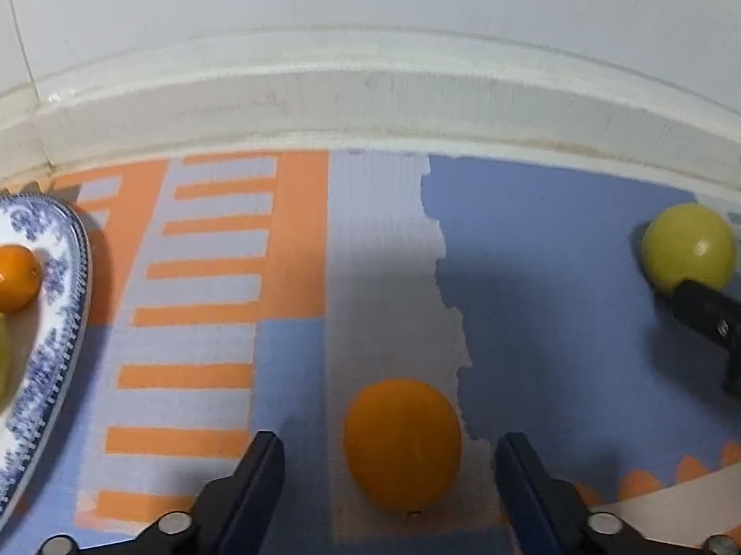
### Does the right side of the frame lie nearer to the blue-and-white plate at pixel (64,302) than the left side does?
No.

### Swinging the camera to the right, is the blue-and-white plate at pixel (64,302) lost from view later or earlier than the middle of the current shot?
Earlier.

